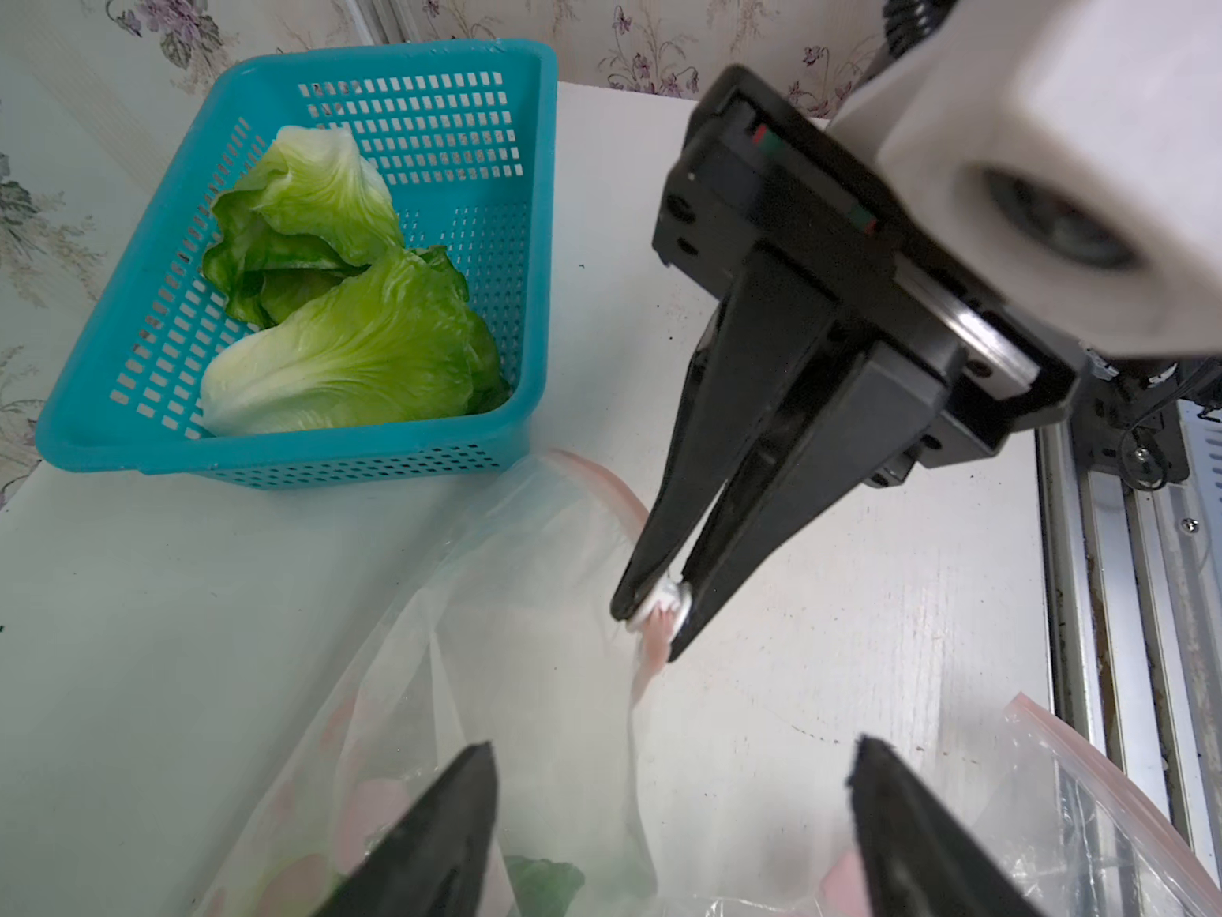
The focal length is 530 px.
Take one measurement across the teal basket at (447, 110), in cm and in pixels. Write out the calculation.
True span ~ 26.8 cm
Edges: (124, 254), (549, 270)
Apparent span = sqrt((549 - 124)**2 + (270 - 254)**2) = 425 px
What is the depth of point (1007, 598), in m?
0.338
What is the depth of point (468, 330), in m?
0.328
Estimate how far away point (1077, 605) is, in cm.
33.6
